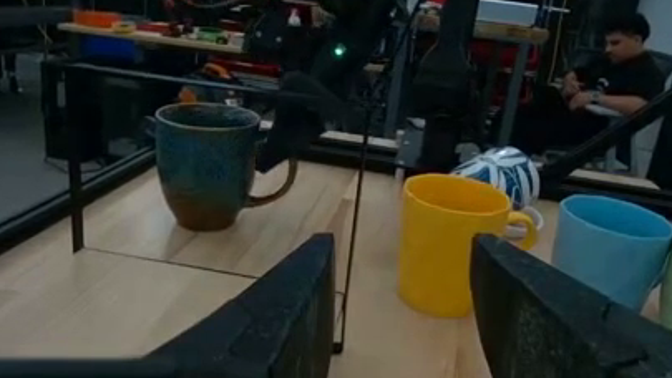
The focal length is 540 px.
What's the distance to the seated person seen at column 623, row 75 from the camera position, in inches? 98.7
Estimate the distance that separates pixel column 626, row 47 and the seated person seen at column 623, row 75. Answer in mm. 143
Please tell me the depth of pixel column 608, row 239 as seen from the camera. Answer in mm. 407
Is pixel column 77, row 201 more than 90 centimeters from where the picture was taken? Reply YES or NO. NO.
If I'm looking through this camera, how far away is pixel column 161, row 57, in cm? 344.0
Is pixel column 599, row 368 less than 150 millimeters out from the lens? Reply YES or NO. YES.
